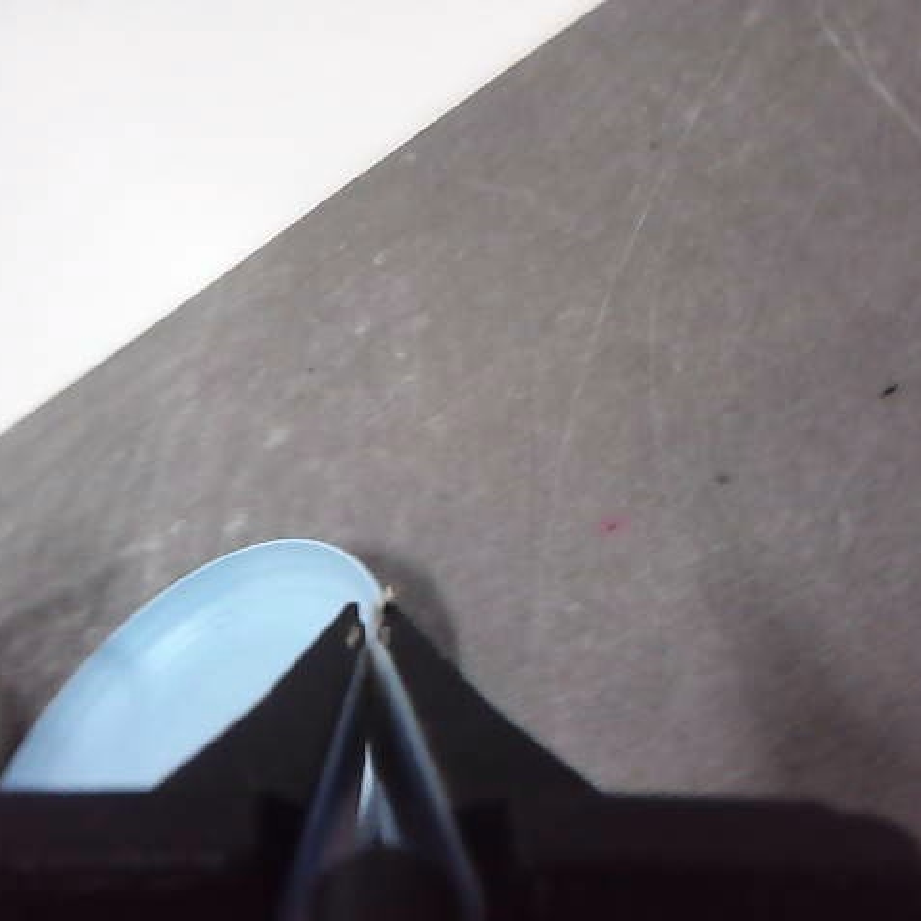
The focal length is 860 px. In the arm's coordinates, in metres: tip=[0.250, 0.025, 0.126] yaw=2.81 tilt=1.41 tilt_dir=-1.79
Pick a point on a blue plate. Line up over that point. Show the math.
Blue plate: pixel (190, 662)
Going straight down, the gripper lands: below the picture
Offset right in the picture ≈ -0.167 m
Offset up in the picture ≈ 0.171 m
Picture right, in the arm's axes = (cos(yaw), sin(yaw)) = (cos(2.81), sin(2.81)) = (-0.946, 0.326)
Picture up, in the arm's axes = (-sin(yaw), cos(yaw)) = (-0.326, -0.946)
Move = offset right × picture right + offset up × picture up = -0.167 × (-0.946, 0.326) + 0.171 × (-0.326, -0.946) = (0.102, -0.216) m
Goal = tip + move = (0.250, 0.025) + (0.102, -0.216) = (0.352, -0.191) m
Distance to move = √(0.102² + (-0.216)²) = 0.239 m
Lined up already (within 0.02 m)? 0.239 ≥ 0.02, so no
